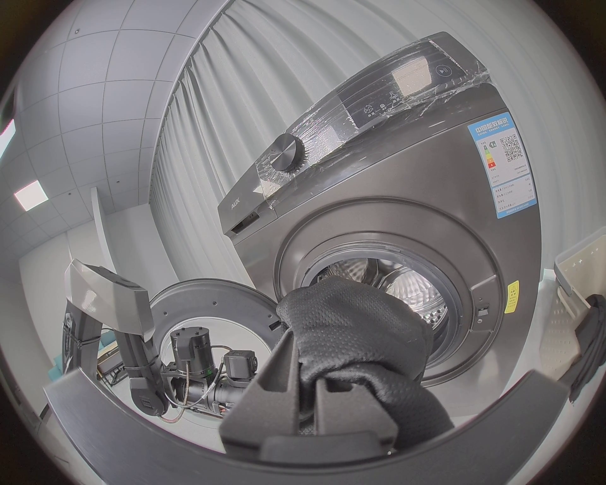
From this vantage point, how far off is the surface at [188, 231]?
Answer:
Its depth is about 1901 mm.
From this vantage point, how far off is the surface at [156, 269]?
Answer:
Its depth is about 2959 mm.
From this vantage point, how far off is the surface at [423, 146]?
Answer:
Its depth is about 145 mm.
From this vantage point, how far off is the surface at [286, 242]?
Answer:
Its depth is about 331 mm.
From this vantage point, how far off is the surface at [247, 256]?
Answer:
Its depth is about 422 mm.
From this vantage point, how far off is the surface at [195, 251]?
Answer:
Its depth is about 1964 mm.
